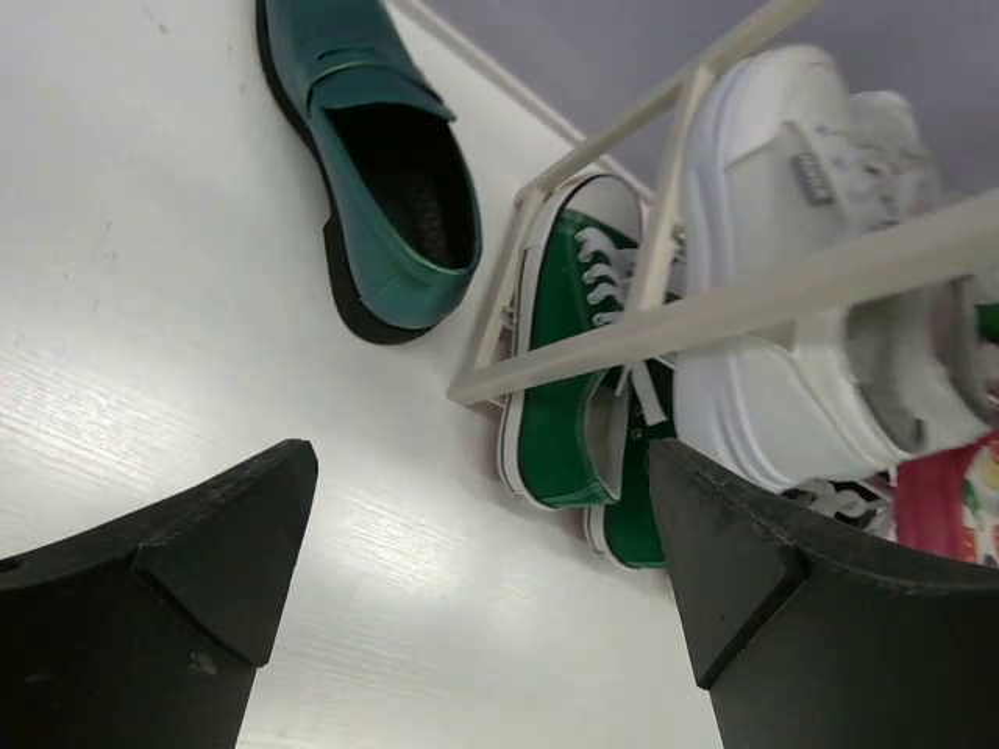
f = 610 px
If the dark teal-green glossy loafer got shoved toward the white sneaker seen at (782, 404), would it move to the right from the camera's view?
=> yes
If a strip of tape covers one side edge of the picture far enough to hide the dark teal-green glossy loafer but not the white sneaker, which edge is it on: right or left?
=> left
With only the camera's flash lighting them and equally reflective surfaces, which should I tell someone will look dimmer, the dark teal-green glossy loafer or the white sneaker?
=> the dark teal-green glossy loafer
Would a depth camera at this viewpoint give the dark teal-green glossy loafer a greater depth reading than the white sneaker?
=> yes
